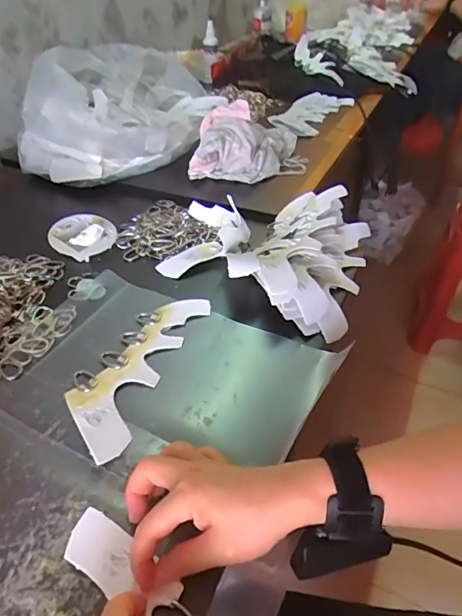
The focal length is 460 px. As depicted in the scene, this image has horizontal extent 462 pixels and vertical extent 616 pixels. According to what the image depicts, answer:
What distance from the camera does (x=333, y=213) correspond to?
625 millimetres

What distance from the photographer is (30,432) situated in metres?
0.41

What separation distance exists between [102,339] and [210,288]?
0.15m

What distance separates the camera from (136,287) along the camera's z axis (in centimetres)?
56.4

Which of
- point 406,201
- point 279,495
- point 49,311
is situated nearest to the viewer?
point 279,495

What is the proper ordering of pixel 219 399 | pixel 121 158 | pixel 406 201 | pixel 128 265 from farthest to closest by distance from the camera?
pixel 406 201 > pixel 121 158 > pixel 128 265 > pixel 219 399

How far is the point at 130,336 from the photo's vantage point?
1.639 ft

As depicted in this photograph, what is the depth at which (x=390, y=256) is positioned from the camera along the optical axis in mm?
1980

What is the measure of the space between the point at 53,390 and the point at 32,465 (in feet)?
0.26

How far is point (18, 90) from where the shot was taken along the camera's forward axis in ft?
3.02

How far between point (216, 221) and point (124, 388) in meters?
0.29

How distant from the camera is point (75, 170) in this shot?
0.75 m

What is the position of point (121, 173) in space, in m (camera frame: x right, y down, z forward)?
(-0.182, -0.224, 0.765)

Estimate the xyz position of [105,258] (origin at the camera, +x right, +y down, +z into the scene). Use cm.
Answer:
(-16.7, -6.6, 60.9)

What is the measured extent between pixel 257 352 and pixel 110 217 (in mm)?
446

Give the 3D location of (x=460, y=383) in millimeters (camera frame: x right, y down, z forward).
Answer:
(701, 231, 1401)

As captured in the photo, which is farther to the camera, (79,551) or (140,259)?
(140,259)

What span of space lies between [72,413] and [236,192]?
47.3 cm

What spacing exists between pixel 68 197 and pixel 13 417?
49.3 centimetres

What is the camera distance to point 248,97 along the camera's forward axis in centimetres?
108.0

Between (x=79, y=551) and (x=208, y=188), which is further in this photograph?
(x=208, y=188)

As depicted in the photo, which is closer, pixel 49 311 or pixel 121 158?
pixel 49 311

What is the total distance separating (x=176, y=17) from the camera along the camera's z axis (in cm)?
129.9
